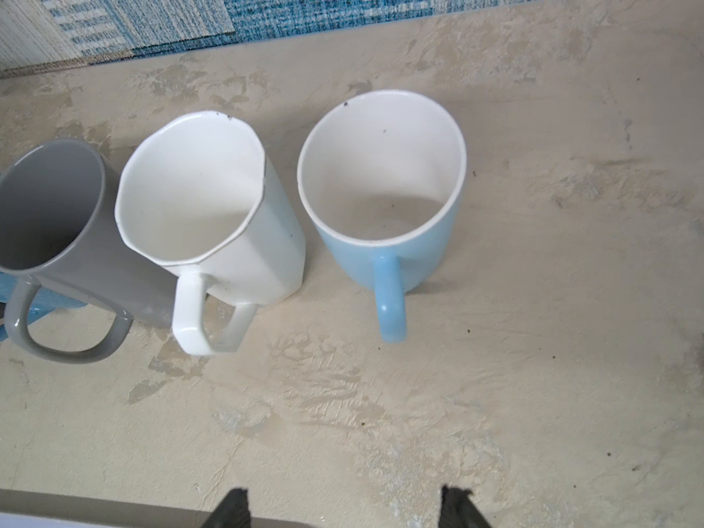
If this photo were printed on clear film and viewed from the back, would the light-blue mug located at (384, 152) be on the right or left of the handle located at (191, 287)?
Answer:
Left.
To turn away from the handle located at (191, 287), should the wrist camera pan right or left?
Answer:
Right.
